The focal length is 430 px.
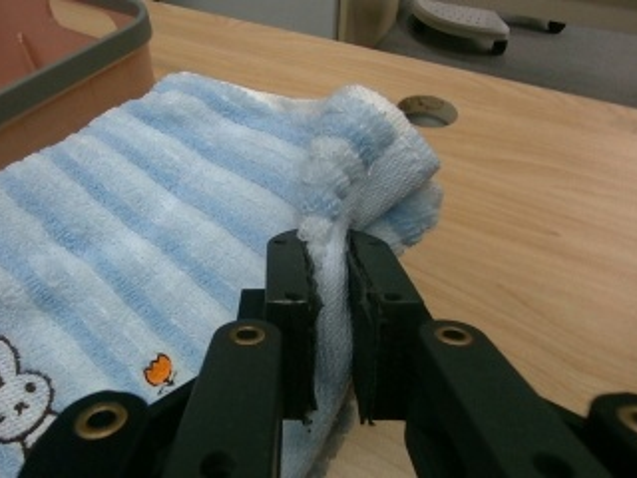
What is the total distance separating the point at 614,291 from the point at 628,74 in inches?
68.72

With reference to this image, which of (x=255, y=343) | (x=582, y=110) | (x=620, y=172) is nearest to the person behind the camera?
(x=255, y=343)

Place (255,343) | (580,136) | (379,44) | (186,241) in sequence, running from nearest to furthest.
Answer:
(255,343) → (186,241) → (580,136) → (379,44)

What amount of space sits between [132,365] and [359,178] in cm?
7.5

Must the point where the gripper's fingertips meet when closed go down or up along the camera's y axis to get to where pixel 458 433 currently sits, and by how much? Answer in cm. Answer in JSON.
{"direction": "down", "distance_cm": 1.8}

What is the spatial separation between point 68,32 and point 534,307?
39.4 cm

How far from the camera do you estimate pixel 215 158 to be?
0.512 feet

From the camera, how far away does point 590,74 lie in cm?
159.4

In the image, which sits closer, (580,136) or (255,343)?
(255,343)

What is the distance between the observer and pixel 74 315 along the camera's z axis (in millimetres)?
109

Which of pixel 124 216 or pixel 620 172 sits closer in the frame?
pixel 124 216

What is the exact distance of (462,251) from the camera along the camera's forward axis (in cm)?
26.3

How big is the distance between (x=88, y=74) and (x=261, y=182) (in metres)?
0.17

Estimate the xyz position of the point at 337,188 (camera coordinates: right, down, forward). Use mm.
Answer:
(5, -13, 113)

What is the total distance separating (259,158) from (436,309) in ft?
0.44

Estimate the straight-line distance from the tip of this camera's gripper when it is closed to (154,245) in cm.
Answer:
5.2

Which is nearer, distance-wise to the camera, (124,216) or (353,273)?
(353,273)

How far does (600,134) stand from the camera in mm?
350

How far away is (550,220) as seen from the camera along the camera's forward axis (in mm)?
284

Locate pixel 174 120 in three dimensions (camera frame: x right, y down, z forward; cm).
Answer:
(-5.7, -4.6, 16.5)

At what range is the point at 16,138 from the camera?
224 millimetres

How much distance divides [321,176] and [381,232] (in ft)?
0.12

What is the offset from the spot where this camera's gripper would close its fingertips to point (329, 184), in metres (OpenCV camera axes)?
(0.002, -0.021, 0.000)

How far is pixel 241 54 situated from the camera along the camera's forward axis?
0.43m

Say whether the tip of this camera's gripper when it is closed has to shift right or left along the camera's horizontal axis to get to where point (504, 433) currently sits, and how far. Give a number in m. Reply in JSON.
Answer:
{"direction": "right", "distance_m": 0.021}

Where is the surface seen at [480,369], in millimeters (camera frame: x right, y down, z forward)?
(23, 19, 63)

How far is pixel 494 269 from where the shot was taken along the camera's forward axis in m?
0.26
